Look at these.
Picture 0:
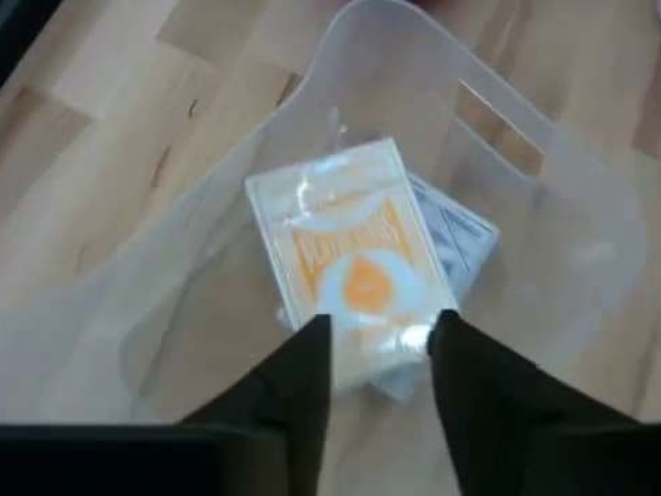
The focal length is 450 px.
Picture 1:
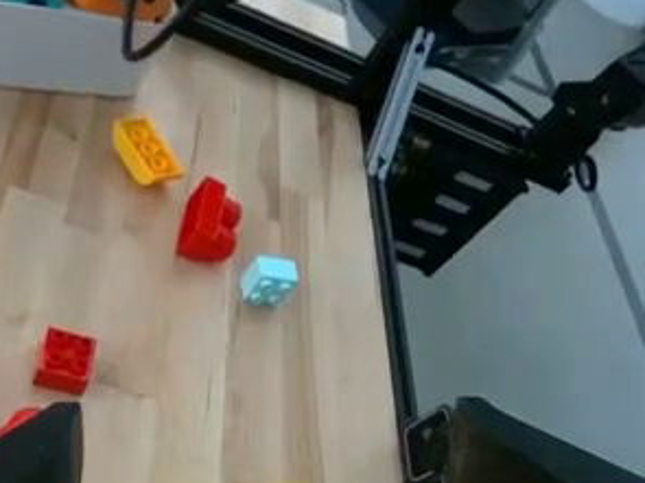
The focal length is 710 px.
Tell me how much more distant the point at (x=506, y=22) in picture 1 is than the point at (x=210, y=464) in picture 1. 157.6 cm
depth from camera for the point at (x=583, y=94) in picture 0 24.8 cm
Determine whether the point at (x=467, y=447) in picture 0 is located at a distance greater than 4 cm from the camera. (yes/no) Yes
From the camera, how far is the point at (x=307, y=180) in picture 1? 67.2 cm
